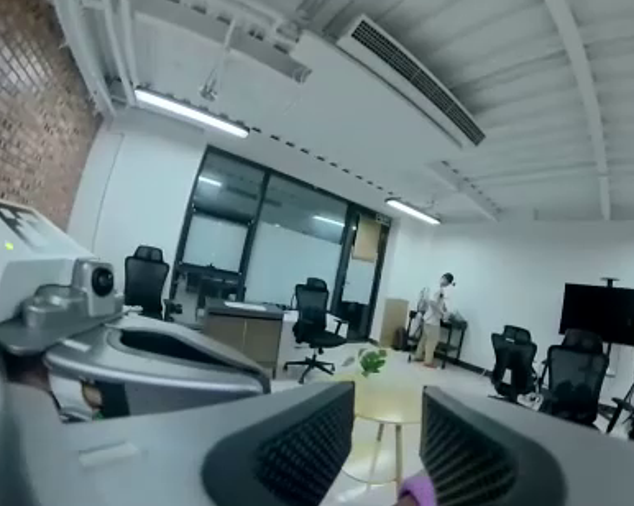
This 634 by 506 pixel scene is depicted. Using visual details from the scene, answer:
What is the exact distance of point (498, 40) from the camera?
1.169m

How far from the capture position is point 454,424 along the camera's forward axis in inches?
2.75

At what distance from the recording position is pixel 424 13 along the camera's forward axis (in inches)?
50.22

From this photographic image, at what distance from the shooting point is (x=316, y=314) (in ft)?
9.922

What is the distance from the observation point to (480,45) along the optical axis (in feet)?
4.250

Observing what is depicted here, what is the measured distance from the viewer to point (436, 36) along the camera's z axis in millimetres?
1423

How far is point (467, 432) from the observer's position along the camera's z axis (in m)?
0.062

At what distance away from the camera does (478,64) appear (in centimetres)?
146.5

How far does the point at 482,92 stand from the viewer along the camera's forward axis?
1.711 m
